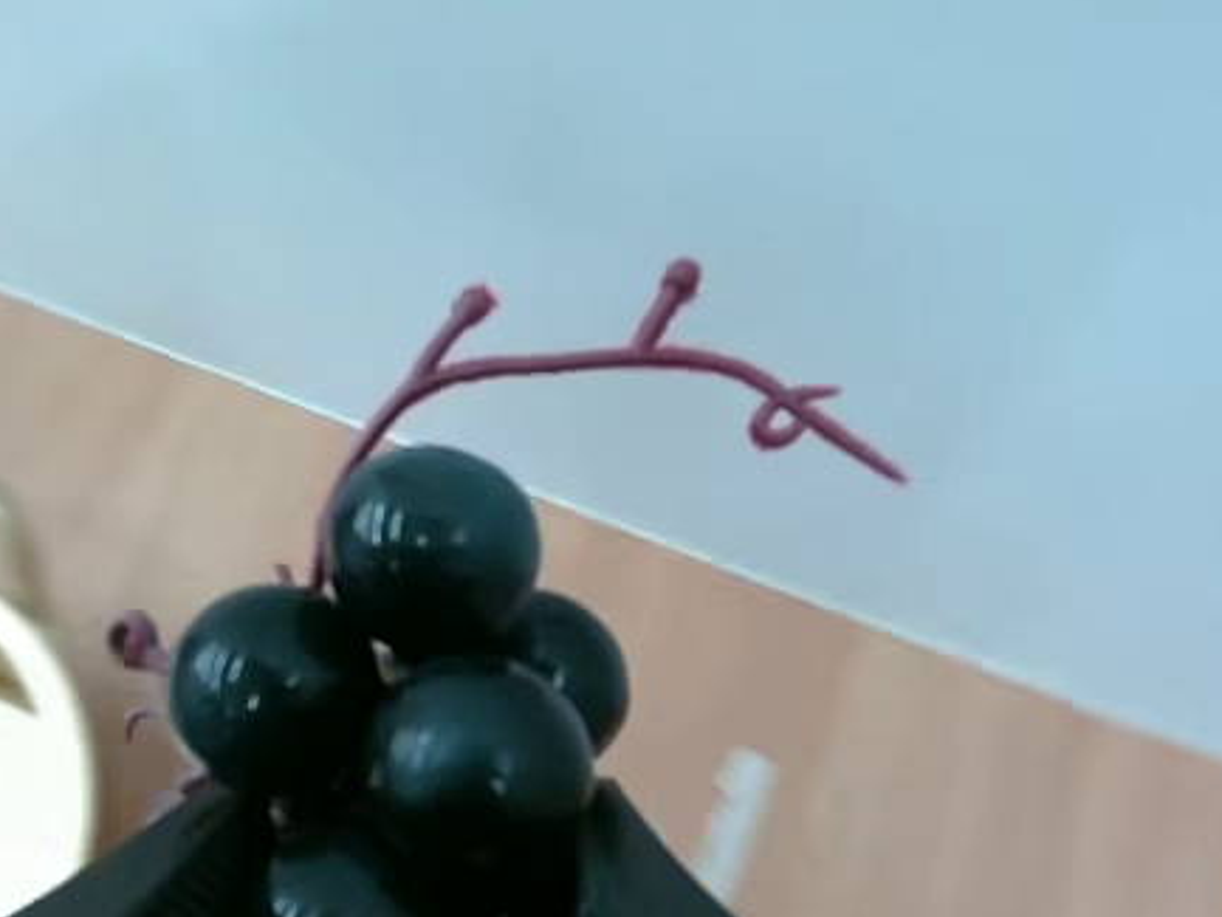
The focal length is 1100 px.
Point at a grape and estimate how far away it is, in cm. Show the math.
Position in the image: (433, 577)
Edges: (332, 577), (535, 516)
Span in pixels = √((535 - 332)² + (577 - 516)²) = 212 px
Actual span ≈ 2.1 cm
Depth = focal length × actual span / span in pixels = 1100 × 2.1 / 212 = 10.9 cm
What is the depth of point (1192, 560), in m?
0.266
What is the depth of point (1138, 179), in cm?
17.9
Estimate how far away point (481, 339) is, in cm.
31.8
